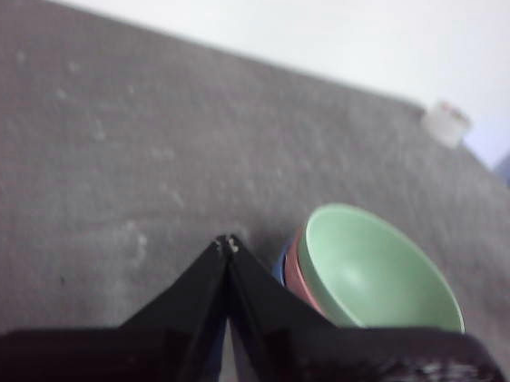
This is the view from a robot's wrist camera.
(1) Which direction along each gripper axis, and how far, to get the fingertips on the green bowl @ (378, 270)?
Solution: 6.0 in to the right, 6.8 in down and 9.3 in forward
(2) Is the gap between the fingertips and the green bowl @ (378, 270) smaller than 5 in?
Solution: no
